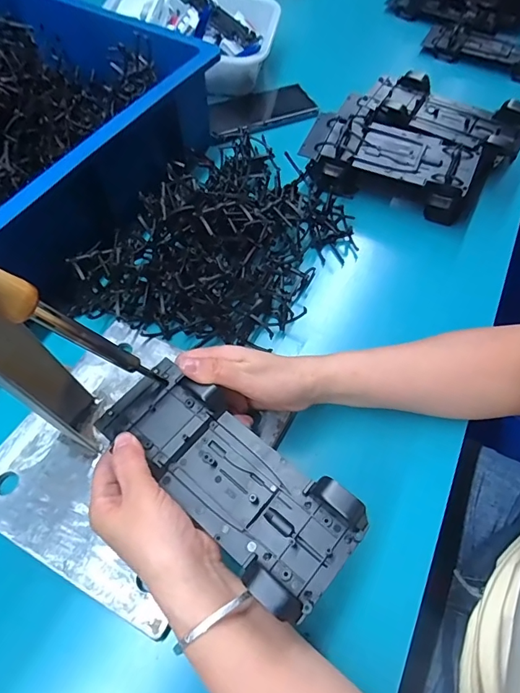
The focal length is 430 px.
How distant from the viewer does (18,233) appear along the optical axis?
0.45 m

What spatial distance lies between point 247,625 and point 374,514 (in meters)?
0.15

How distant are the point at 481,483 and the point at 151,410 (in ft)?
1.32

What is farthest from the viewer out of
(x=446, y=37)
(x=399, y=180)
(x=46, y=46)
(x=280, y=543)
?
(x=446, y=37)

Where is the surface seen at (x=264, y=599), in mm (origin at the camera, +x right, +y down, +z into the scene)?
(3, 141, 238)

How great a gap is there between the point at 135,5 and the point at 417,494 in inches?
26.85

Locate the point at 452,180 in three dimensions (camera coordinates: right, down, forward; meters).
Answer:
(0.201, -0.172, 0.438)

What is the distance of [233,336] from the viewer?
16.46 inches

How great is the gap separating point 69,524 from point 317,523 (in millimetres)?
193

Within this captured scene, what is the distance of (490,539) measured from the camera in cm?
45.3

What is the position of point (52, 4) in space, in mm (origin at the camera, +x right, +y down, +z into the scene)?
(-236, -393, 534)

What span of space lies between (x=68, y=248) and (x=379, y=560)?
1.381 ft

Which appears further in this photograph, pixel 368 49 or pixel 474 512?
pixel 368 49

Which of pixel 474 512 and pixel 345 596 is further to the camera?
pixel 474 512

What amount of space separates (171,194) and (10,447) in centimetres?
25.7

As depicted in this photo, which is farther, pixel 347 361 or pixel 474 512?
pixel 474 512

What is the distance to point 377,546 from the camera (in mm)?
335

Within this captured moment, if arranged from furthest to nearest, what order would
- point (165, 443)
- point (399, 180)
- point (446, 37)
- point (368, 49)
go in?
point (368, 49), point (446, 37), point (399, 180), point (165, 443)

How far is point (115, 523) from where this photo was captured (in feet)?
0.87

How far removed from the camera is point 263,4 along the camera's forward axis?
621mm

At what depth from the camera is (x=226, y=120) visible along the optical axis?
0.63 metres

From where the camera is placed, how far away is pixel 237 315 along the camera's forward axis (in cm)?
41.8

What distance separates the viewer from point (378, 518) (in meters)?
0.35
